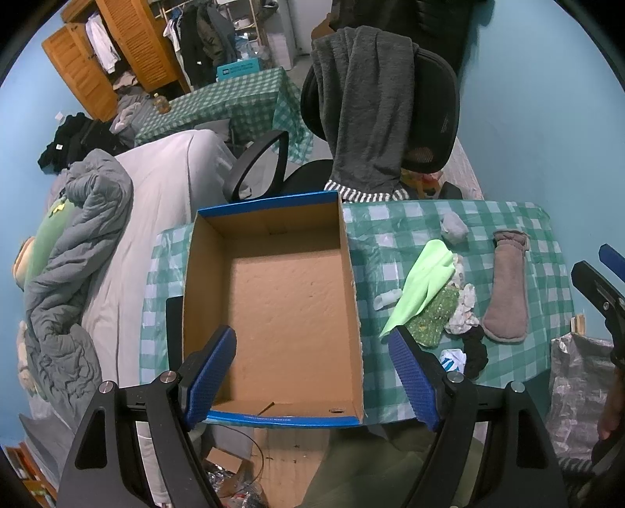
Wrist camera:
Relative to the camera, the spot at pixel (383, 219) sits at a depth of 17.2 inches.
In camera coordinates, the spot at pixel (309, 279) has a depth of 16.2 inches.
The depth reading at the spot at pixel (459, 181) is 36.2 inches.
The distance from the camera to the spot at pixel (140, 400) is 2.4 inches.
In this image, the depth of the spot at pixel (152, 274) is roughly 17.8 inches.
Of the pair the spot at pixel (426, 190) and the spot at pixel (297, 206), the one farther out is the spot at pixel (426, 190).
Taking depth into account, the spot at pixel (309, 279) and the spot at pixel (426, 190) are 30.8 inches apart.
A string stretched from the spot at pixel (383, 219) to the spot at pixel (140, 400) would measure 17.6 inches.
